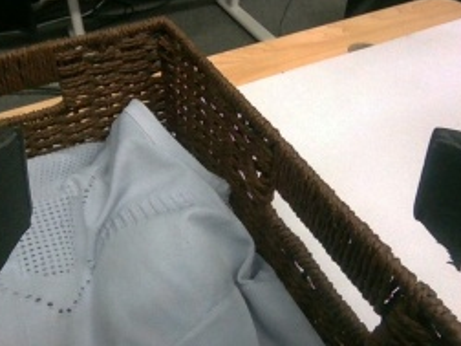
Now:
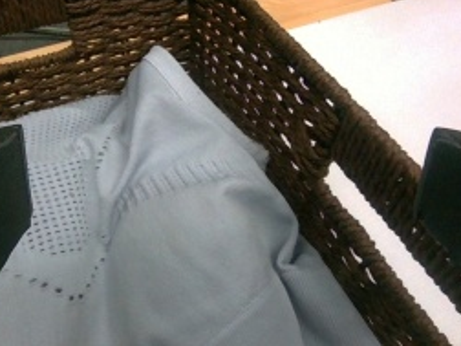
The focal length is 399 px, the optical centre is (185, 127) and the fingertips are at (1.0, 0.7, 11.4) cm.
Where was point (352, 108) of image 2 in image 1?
[280, 144]
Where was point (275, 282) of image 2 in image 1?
[235, 294]
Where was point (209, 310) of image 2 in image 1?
[176, 316]
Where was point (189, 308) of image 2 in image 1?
[159, 315]
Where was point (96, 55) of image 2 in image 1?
[83, 109]
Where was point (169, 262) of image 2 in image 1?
[143, 278]
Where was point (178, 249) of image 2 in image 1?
[150, 267]
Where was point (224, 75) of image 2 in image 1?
[192, 122]
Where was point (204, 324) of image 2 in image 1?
[172, 328]
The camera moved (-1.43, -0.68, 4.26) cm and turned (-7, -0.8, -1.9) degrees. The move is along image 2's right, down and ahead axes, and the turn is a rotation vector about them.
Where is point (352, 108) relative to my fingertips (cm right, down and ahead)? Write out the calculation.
In image 1: (280, 144)
Lens distortion: small
With the camera's turn undone = (280, 144) rotated by (7, 0.8, 1.9) degrees = (286, 98)
Parallax in x = 286 - 352 = -66 px
Pixels from centre = 286 - 185 = 101 px
Depth = (focal length * move right - pixels from centre * move ahead) / parallax = (399 * (-1.43) - 101 * 4.26) / (-66) = (-570.57 - 430.26) / (-66) = -1000.83 / (-66) = 15.2 cm
Right of the camera = (x - centre x) * depth / focal length = (352 - 185) * 15.2 / 399 = 6.4 cm
Down from the camera = (y - centre y) * depth / focal length = (108 - 127) * 15.2 / 399 = -0.7 cm
From the fingertips = (right, down, depth) - fingertips = (6.4, -0.7, 15.2) - (1.0, 0.7, 11.4) = (5.4, -1.4, 3.8) cm
Between the fingers? no
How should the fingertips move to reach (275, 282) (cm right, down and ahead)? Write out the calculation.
In image 1: (235, 294)
Lens distortion: small
With the camera's turn undone = (235, 294) rotated by (7, 0.8, 1.9) degrees = (234, 241)
Parallax in x = 234 - 275 = -41 px
Pixels from centre = 234 - 185 = 49 px
Depth = (focal length * move right - pixels from centre * move ahead) / parallax = (399 * (-1.43) - 49 * 4.26) / (-41) = (-570.57 - 208.74) / (-41) = -779.31 / (-41) = 19.0 cm
Right of the camera = (x - centre x) * depth / focal length = (275 - 185) * 19.0 / 399 = 4.3 cm
Down from the camera = (y - centre y) * depth / focal length = (282 - 127) * 19.0 / 399 = 7.4 cm
From the fingertips = (right, down, depth) - fingertips = (4.3, 7.4, 19.0) - (1.0, 0.7, 11.4) = (3.3, 6.7, 7.6) cm
Between the fingers? no
